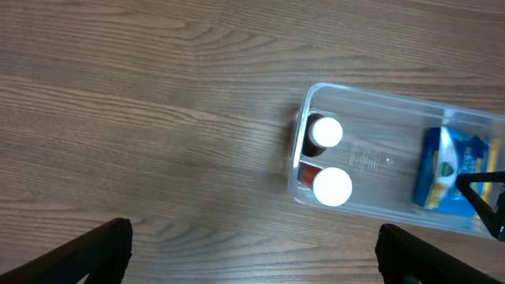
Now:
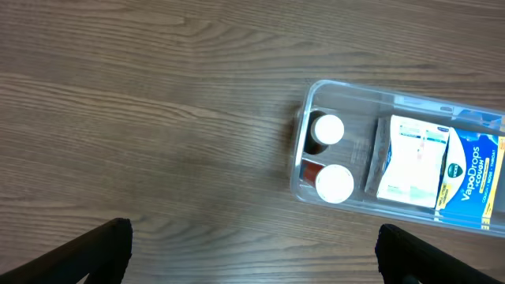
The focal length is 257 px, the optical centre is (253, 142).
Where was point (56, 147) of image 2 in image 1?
[57, 149]
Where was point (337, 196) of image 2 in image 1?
[335, 199]
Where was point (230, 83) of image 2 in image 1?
[230, 86]
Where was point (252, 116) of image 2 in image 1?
[252, 119]
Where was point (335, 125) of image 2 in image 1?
[333, 128]
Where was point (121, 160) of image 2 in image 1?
[122, 163]
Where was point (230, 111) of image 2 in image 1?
[230, 114]
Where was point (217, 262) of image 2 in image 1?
[217, 264]
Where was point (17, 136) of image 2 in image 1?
[18, 139]
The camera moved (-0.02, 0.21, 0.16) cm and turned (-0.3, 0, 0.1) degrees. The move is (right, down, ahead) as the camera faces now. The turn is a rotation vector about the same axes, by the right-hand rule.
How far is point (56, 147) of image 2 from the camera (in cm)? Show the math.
In image 1: (57, 149)
Lens distortion: small
With the camera's turn undone = (57, 149) rotated by (0.3, 0, -0.1) degrees = (57, 148)
Parallax in x = 57 - 56 = 1 px, too small to triangulate
Depth ≈ 35.1 cm
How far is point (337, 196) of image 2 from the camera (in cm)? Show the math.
In image 1: (335, 199)
Lens distortion: small
With the camera's turn undone = (335, 199) rotated by (0.3, 0, -0.1) degrees = (335, 197)
Parallax in x = 335 - 337 = -2 px, too small to triangulate
Depth ≈ 22.8 cm
